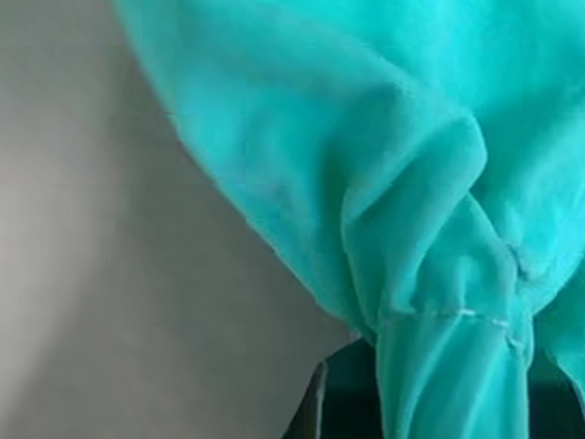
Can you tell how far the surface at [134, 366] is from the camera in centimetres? 9.6
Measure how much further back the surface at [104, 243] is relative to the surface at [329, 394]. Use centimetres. 2.8
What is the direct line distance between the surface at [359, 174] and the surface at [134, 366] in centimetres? 3.8
